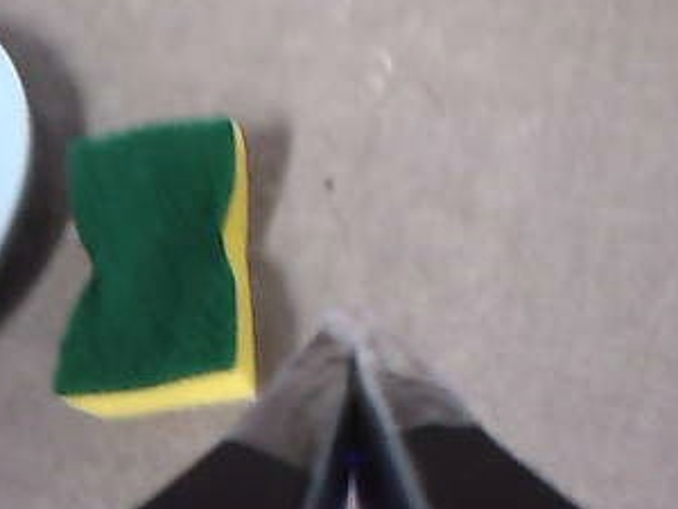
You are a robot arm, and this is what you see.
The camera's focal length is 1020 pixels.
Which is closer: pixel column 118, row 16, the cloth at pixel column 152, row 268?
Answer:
The closer one is the cloth at pixel column 152, row 268.
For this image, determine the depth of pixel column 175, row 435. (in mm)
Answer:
About 370 mm.
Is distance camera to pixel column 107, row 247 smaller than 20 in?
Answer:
yes
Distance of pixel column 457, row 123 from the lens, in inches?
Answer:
That's 15.1 in.
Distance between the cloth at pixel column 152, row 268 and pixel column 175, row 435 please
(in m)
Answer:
About 0.060 m, straight-line.
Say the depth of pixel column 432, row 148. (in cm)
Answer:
About 38.2 cm.
